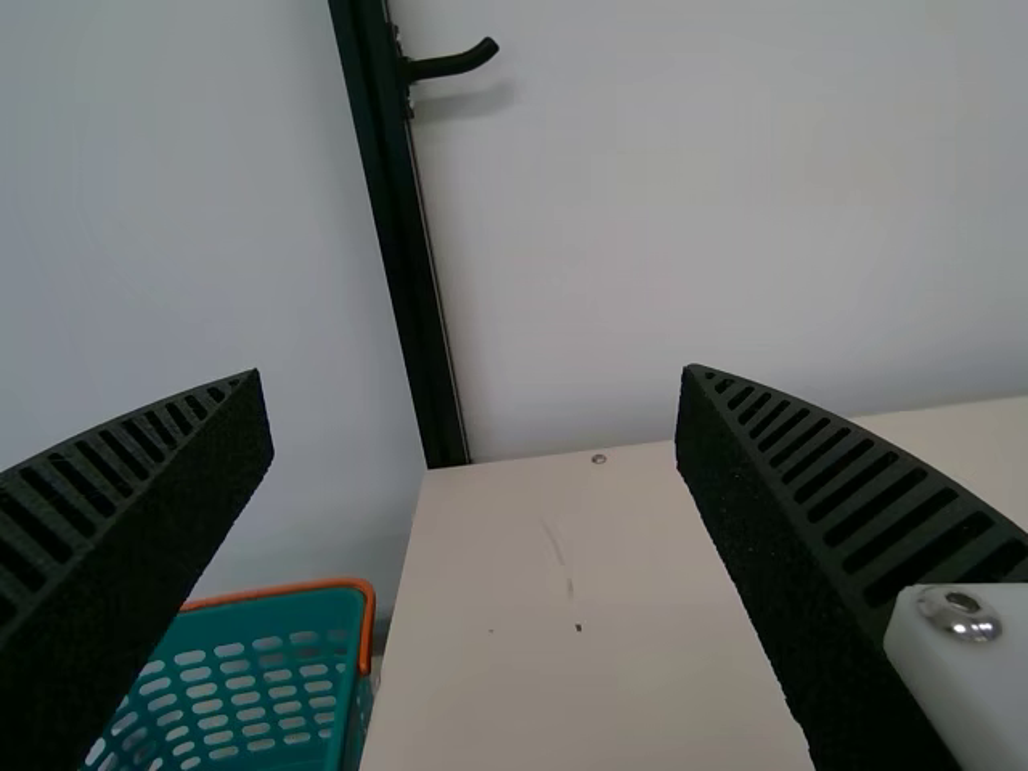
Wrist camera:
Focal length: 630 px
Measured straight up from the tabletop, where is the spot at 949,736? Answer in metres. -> Its height is 0.262 m.
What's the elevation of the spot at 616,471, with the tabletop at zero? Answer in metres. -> It's 0.000 m up.
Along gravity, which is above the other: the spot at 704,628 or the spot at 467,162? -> The spot at 467,162 is higher.
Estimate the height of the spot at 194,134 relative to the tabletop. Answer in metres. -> Its height is 0.329 m.
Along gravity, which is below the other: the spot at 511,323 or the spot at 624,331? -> It's the spot at 624,331.
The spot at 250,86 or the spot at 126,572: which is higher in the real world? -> It's the spot at 250,86.
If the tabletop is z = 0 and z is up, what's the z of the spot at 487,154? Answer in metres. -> It's 0.279 m up.
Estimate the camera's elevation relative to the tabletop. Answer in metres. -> It's 0.319 m up.
